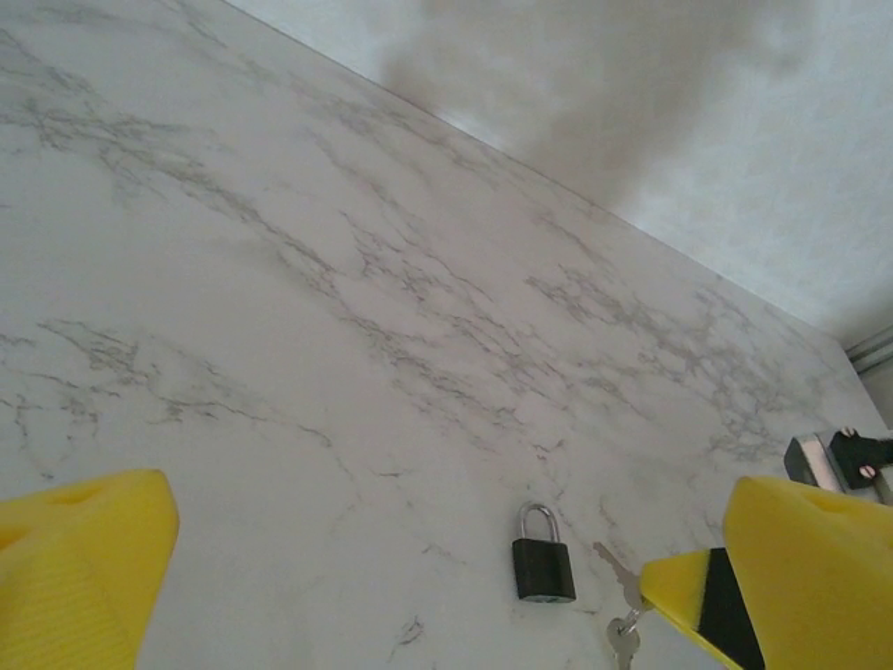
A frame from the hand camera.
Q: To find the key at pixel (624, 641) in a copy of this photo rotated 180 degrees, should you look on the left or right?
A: left
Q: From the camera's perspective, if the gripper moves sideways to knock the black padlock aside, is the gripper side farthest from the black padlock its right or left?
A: left
